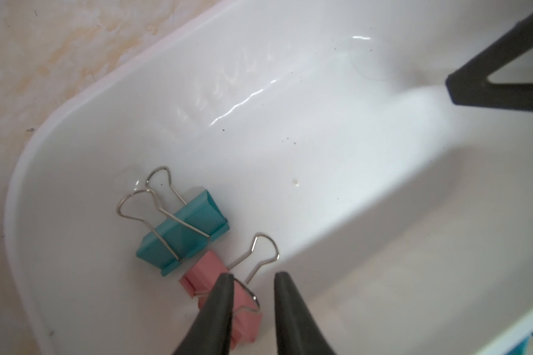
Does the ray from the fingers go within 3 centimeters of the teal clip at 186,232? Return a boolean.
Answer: false
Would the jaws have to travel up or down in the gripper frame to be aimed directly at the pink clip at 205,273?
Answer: It's down in the gripper's frame.
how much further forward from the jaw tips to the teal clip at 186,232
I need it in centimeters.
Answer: Estimated 3.8 centimeters.
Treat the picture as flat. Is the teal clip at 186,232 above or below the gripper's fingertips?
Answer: The teal clip at 186,232 appears above the gripper's fingertips in the picture.
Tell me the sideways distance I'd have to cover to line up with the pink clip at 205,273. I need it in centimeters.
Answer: Looks like 2.8 centimeters left.
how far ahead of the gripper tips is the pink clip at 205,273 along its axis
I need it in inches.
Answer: Still 0.9 inches.
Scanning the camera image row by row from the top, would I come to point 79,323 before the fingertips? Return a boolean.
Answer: False.
